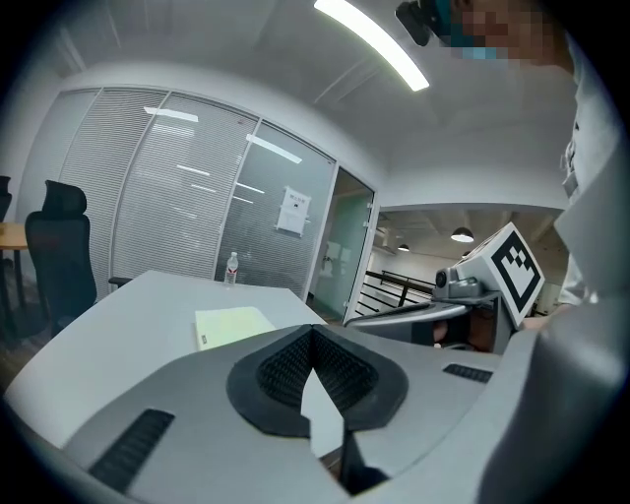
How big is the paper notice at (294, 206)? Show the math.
Actual size ≈ 44.6 cm
Endpoints: (288, 231), (299, 193)
Size in the image = √((299 − 288)² + (231 − 193)²) = 40 px
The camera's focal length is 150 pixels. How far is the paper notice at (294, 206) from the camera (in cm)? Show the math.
Distance from the camera = focal length × actual size / size in the image = 150 × 44.6 / 40 = 167.2 cm
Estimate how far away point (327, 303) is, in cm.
252.0
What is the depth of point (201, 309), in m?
0.504
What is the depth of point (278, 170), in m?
1.425
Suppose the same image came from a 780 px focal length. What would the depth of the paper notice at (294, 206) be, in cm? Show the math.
Distance from the camera = focal length × actual size / size in the image = 780 × 44.6 / 40 = 869.7 cm
